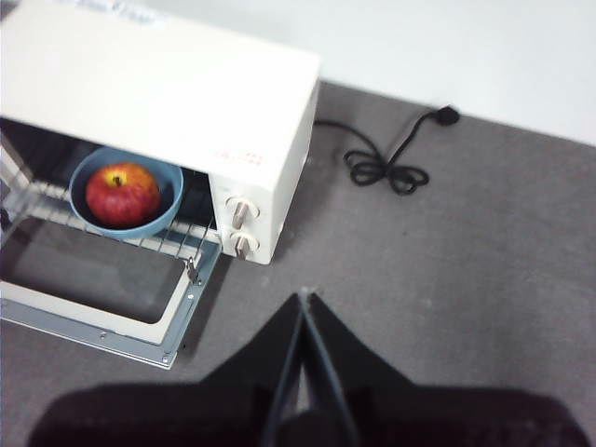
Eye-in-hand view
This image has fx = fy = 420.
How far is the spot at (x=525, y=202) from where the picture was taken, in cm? Maybe 69.6cm.
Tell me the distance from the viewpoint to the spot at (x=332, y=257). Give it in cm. I'd say 60.5cm.
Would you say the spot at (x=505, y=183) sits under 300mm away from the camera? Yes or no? No.
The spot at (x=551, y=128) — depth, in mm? Approximately 767mm.
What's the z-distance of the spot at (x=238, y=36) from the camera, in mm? About 512mm.
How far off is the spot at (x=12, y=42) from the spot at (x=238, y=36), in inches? Around 9.8in, point to point.
